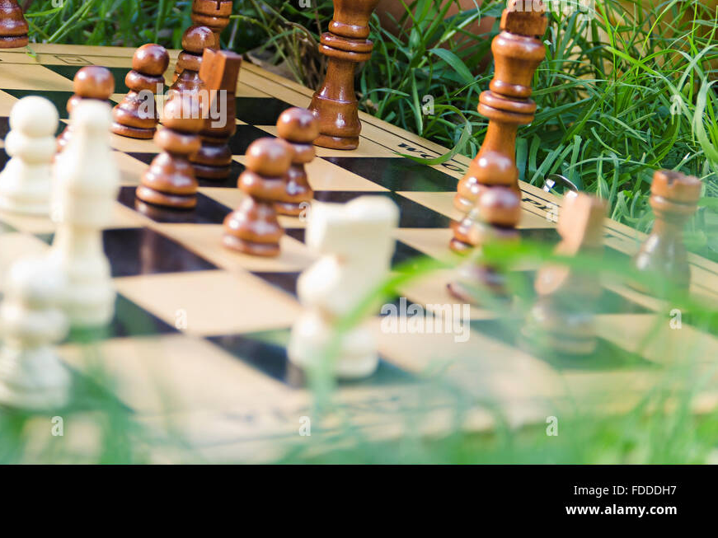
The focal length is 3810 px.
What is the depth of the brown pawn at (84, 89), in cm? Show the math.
Edge pixels: (82, 67), (59, 153)
True span: about 2.8 cm
Apparent span = sqrt((82 - 59)^2 + (153 - 67)^2) = 89 px
Depth = focal length * true span / apparent span = 3810 * 2.8 / 89 = 119.9 cm
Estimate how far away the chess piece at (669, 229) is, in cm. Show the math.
Edge pixels: (680, 172), (667, 284)
True span: about 3.5 cm
Apparent span = sqrt((680 - 667)^2 + (284 - 172)^2) = 113 px
Depth = focal length * true span / apparent span = 3810 * 3.5 / 113 = 118.0 cm
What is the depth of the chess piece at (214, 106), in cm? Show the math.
Edge pixels: (221, 50), (209, 179)
True span: about 4.2 cm
Apparent span = sqrt((221 - 209)^2 + (179 - 50)^2) = 130 px
Depth = focal length * true span / apparent span = 3810 * 4.2 / 130 = 123.1 cm
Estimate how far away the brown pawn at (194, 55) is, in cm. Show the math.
Edge pixels: (204, 26), (188, 89)
True span: about 2.2 cm
Apparent span = sqrt((204 - 188)^2 + (89 - 26)^2) = 65 px
Depth = focal length * true span / apparent span = 3810 * 2.2 / 65 = 129.0 cm
